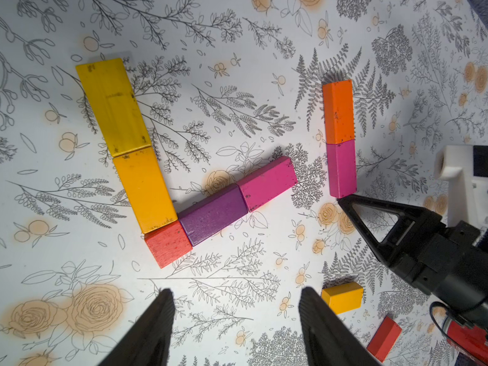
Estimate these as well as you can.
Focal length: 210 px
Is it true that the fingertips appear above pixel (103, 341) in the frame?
Yes.
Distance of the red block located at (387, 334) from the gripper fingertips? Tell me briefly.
Approximately 0.388m.
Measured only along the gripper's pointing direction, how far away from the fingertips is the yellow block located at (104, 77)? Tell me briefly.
0.095m.
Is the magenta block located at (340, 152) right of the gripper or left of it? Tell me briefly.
Right, that's it.
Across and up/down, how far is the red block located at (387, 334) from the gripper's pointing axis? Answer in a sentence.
It's 0.245m right and 0.271m down in the gripper's frame.
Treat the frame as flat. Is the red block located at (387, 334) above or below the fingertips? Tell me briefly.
In the frame, the red block located at (387, 334) is below the fingertips.
